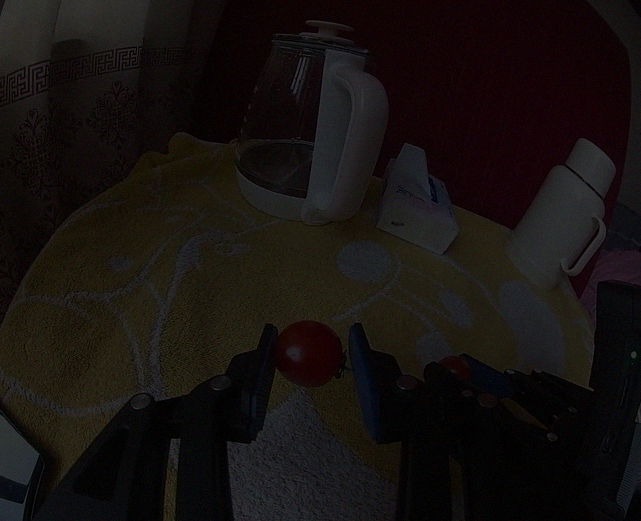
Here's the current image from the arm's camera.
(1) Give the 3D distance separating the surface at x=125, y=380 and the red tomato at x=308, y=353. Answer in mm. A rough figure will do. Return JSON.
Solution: {"answer_mm": 114}
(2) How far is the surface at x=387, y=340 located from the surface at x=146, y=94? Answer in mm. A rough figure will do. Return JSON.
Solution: {"answer_mm": 721}
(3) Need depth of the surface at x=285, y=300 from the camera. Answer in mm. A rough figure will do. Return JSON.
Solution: {"answer_mm": 200}
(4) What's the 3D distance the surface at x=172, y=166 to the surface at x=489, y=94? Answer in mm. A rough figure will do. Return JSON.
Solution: {"answer_mm": 897}
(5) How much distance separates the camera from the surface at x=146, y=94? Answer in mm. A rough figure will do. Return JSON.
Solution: {"answer_mm": 472}
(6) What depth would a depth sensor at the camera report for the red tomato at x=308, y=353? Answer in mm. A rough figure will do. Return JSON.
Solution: {"answer_mm": 103}
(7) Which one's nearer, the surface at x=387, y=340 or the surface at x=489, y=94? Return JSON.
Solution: {"answer": "surface at x=387, y=340"}
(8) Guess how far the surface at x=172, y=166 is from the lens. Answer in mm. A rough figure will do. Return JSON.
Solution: {"answer_mm": 254}
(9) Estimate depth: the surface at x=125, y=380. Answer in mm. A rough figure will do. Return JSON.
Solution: {"answer_mm": 117}
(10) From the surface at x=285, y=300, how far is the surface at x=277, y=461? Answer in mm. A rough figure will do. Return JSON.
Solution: {"answer_mm": 115}
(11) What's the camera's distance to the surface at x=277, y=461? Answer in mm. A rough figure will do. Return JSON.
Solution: {"answer_mm": 118}
